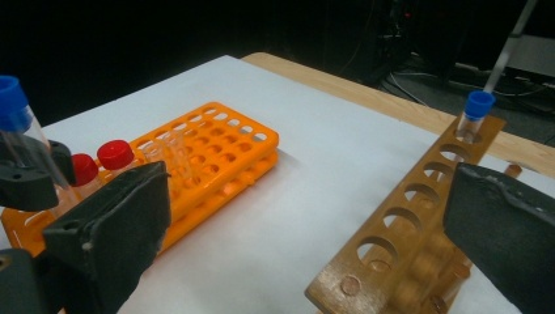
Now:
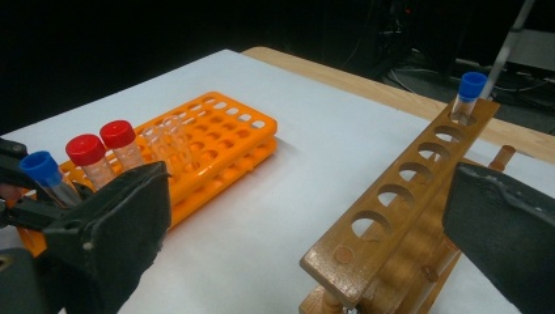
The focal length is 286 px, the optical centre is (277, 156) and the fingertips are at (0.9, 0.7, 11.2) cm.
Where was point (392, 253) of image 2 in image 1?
[399, 283]
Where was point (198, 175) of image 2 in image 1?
[199, 191]
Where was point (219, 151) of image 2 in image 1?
[220, 165]
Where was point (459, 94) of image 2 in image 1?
[465, 112]
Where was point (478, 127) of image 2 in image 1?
[483, 146]
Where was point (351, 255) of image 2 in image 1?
[358, 286]
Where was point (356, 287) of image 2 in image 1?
out of view
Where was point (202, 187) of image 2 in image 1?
[203, 203]
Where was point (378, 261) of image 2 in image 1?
[386, 292]
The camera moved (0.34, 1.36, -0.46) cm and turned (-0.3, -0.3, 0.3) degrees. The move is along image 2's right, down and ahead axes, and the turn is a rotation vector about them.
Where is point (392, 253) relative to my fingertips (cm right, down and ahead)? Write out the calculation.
In image 1: (399, 283)
Lens distortion: small
Corrected for the turn = (399, 283) rotated by (0.3, 0.3, -0.3) degrees = (401, 281)
Disparity in y = 281 - 253 = 28 px
Pixels from centre = 281 - 156 = 125 px
Depth = (focal length * move down - pixels from centre * move ahead) / disparity = (286 * 1.36 - 125 * (-0.46)) / 28 = (388.96 - (-57.5)) / 28 = 446.46 / 28 = 15.9 cm
Right of the camera = (x - centre x) * depth / focal length = (392 - 277) * 15.9 / 286 = 6.4 cm
Down from the camera = (y - centre y) * depth / focal length = (253 - 156) * 15.9 / 286 = 5.4 cm
Offset = (right, down, depth) - fingertips = (6.4, 5.4, 15.9) - (0.9, 0.7, 11.2) = (5.5, 4.7, 4.7) cm
If I closed now, would that point be between the fingertips? no
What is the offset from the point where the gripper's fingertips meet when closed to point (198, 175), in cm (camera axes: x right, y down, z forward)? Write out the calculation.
In image 1: (199, 191)
Lens distortion: small
Corrected for the turn = (199, 191) rotated by (0.3, 0.3, -0.3) degrees = (201, 190)
Disparity in y = 190 - 175 = 15 px
Pixels from centre = 190 - 156 = 34 px
Depth = (focal length * move down - pixels from centre * move ahead) / disparity = (286 * 1.36 - 34 * (-0.46)) / 15 = (388.96 - (-15.64)) / 15 = 404.6 / 15 = 27.0 cm
Right of the camera = (x - centre x) * depth / focal length = (198 - 277) * 27.0 / 286 = -7.5 cm
Down from the camera = (y - centre y) * depth / focal length = (175 - 156) * 27.0 / 286 = 1.8 cm
Offset = (right, down, depth) - fingertips = (-7.5, 1.8, 27.0) - (0.9, 0.7, 11.2) = (-8.4, 1.1, 15.8) cm
If I closed now, would that point be between the fingertips? no
